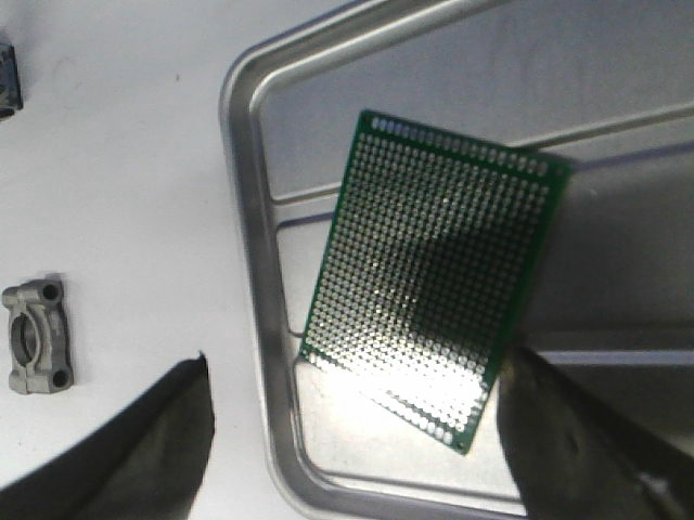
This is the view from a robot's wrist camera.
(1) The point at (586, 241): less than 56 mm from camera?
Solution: nope
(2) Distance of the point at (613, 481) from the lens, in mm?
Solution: 71 mm
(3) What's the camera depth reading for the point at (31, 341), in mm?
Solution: 265 mm
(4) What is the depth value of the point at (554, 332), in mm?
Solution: 128 mm
